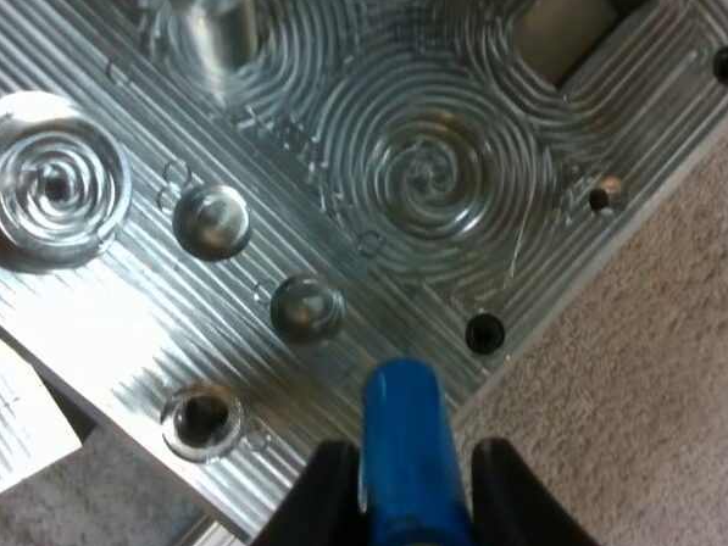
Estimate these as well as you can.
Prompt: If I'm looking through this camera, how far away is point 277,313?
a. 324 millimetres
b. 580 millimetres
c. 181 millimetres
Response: c.

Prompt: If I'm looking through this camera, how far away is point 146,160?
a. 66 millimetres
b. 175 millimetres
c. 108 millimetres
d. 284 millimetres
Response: b.

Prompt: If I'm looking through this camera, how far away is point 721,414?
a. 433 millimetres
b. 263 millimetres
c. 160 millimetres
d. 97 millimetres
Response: b.

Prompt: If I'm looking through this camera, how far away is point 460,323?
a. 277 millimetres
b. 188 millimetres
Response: b.

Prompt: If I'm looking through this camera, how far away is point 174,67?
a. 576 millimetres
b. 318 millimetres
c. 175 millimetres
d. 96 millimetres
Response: c.

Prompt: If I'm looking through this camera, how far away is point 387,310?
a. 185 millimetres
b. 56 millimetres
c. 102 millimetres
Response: a.

